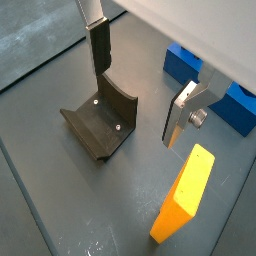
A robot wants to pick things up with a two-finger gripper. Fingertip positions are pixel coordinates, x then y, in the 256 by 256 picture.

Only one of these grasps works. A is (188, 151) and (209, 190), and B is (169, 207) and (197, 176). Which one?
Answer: A

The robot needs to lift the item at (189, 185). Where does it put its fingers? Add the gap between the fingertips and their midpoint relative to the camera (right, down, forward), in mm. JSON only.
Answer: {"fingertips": [[166, 175], [203, 207]], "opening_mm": 43, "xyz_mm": [63, 51, 166]}

